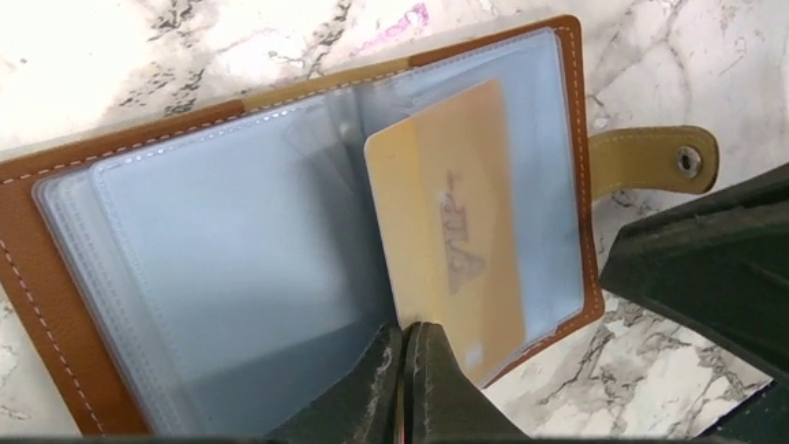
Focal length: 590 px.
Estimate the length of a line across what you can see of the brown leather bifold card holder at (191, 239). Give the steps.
Physical span ~ 18.0 cm
Edge pixels: (25, 325), (716, 151)
Span in pixels = sqrt((716 - 25)**2 + (325 - 151)**2) = 713 px
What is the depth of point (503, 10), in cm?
17.3
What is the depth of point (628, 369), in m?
0.234
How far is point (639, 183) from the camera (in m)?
0.194
